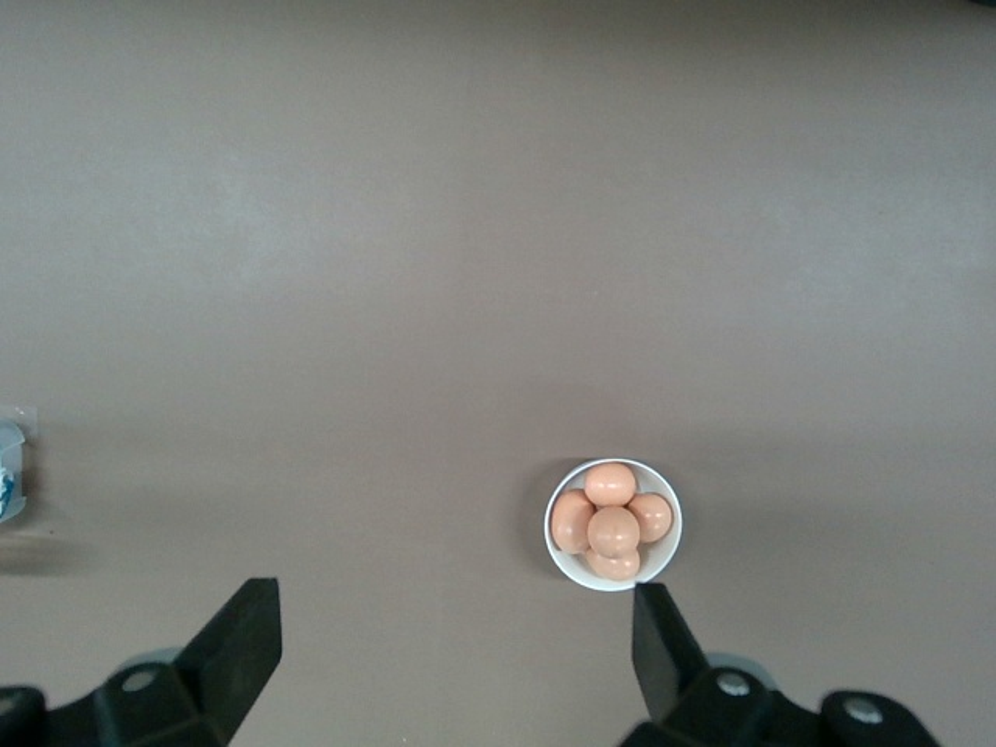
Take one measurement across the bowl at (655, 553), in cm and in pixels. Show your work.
True size ≈ 12.0 cm
Edges: (543, 524), (682, 524)
Size in the image = 682 - 543 = 139 px
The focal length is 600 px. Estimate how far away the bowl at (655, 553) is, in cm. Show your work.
Depth = focal length * true size / size in the image = 600 * 12.0 / 139 = 51.8 cm
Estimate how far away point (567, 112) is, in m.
0.518
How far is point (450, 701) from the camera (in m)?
0.582
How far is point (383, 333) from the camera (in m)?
0.538
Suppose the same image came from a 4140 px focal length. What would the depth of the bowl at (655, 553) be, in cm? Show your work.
Depth = focal length * true size / size in the image = 4140 * 12.0 / 139 = 357.4 cm
